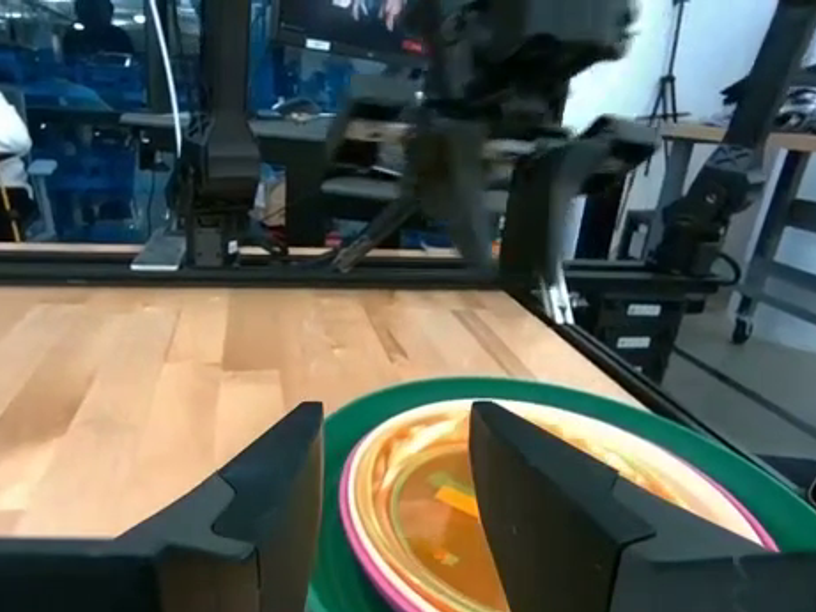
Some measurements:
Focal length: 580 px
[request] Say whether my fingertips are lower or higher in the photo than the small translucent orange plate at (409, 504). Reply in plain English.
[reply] In the photo, the fingertips appear higher than the small translucent orange plate at (409, 504).
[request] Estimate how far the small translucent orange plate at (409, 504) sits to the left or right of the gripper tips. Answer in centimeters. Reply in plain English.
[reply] The side-to-side move that centers the gripper on the small translucent orange plate at (409, 504) is 2.2 cm to the right.
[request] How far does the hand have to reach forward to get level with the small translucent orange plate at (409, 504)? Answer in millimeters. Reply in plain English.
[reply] Along the tool axis, the small translucent orange plate at (409, 504) sits beyond the tool tip by 132 mm.
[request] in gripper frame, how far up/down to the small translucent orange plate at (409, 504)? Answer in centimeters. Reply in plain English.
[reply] The up/down offset of the small translucent orange plate at (409, 504) from the tool axis, in the gripper's own frame, is 12.0 cm down.
